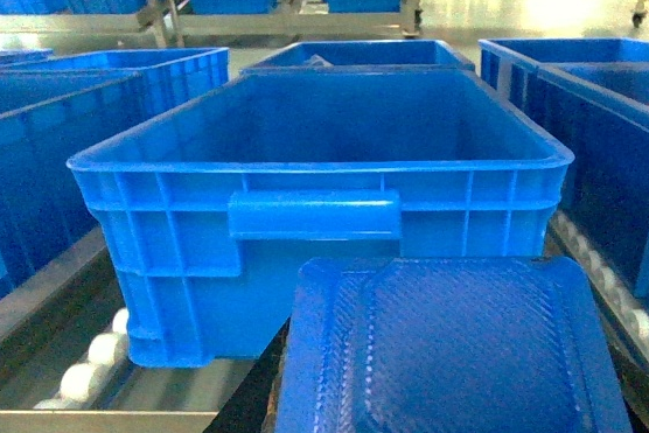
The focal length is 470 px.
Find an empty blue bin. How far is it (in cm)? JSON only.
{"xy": [319, 202], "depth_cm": 27.1}
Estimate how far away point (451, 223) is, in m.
0.29
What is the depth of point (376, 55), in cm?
109.2
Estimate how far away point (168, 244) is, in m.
0.30
